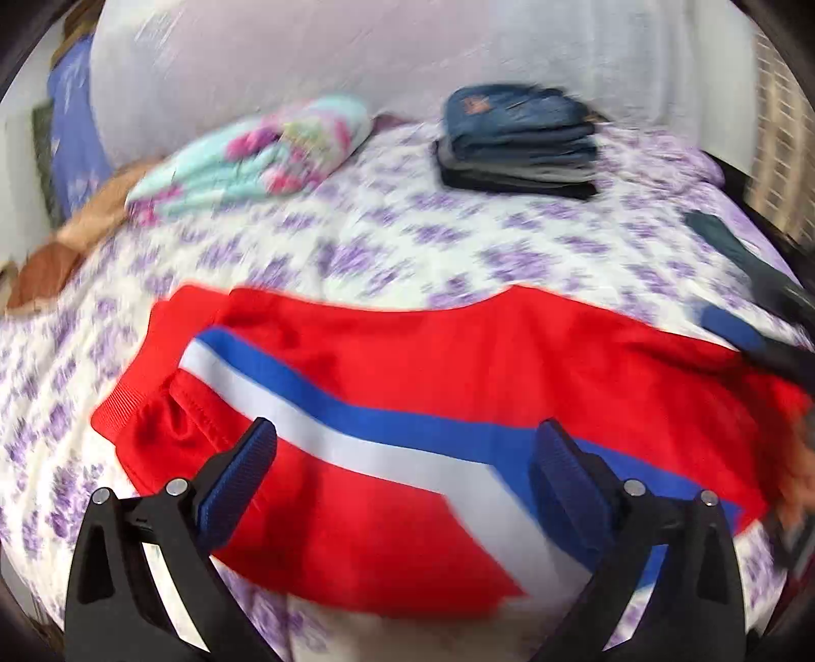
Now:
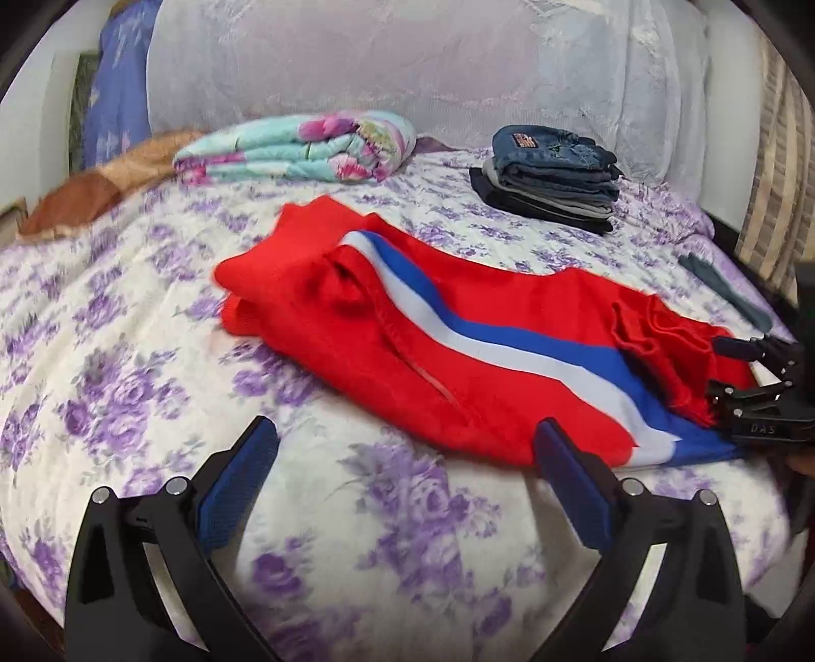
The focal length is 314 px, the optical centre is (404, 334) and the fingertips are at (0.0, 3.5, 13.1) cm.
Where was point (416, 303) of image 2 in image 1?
[270, 410]
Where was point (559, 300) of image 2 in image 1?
[483, 348]
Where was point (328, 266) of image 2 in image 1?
[162, 401]
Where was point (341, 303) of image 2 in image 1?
[177, 441]
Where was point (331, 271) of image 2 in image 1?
[165, 406]
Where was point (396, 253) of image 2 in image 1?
[248, 348]
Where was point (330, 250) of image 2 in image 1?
[170, 375]
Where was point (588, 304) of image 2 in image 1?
[526, 348]
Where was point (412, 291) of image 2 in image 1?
[267, 394]
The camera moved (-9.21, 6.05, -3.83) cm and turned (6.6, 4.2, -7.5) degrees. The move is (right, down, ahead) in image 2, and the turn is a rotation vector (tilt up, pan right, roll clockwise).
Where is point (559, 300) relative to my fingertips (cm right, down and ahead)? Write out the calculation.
Same point in image 1: (483, 348)
Lens distortion: too large to triangulate
Depth: about 21.8 cm
Right of the camera: about 11.9 cm
Down from the camera: about -2.6 cm
Offset = (right, down, depth) - fingertips = (11.9, -2.6, 21.8) - (0.0, 3.5, 13.1) = (11.9, -6.1, 8.7) cm
Between the fingers? no
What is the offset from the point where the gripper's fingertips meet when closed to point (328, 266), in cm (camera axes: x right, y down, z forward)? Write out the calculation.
Same point in image 1: (162, 401)
Lens distortion: too large to triangulate
Depth: about 13.6 cm
Right of the camera = (x - centre x) * depth / focal length = (328 - 404) * 13.6 / 314 = -3.3 cm
Down from the camera = (y - centre y) * depth / focal length = (266 - 334) * 13.6 / 314 = -2.9 cm
Offset = (right, down, depth) - fingertips = (-3.3, -2.9, 13.6) - (0.0, 3.5, 13.1) = (-3.3, -6.4, 0.5) cm
Between the fingers? no
